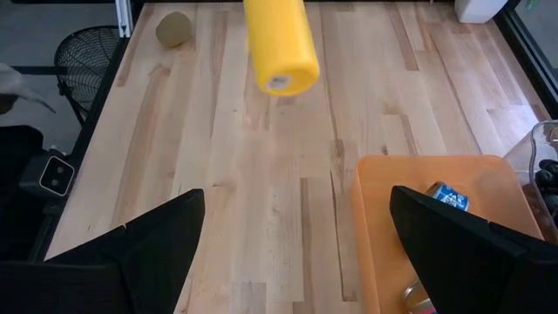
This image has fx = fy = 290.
Tell me how far the end effector's fingertips are from the blue tin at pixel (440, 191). Round it. Answer: 10 inches
what's the side-to-side gap from the fingers to the orange tray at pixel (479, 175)
Round it. Answer: right by 10 inches
Distance the end effector must still advance to come level with the orange tray? Round it. Answer: 9 inches
